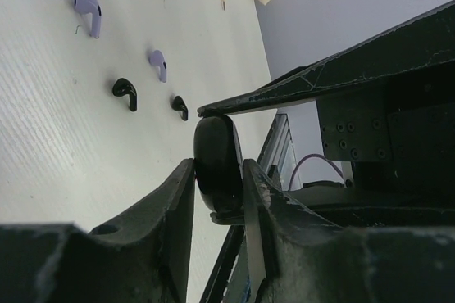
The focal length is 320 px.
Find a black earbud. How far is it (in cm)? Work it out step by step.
Pixel: (122, 88)
Endpoints: (115, 83), (136, 101)
Size in the image = √((136 - 115)² + (101 - 83)²) = 28 px
True size ≈ 2.4 cm
Distance from the camera = focal length · true size / size in the image = 320 · 2.4 / 28 = 27.4 cm
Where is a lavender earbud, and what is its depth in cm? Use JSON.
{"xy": [85, 3], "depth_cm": 22.6}
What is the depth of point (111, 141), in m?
0.251
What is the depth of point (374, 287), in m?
0.031
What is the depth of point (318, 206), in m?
0.147
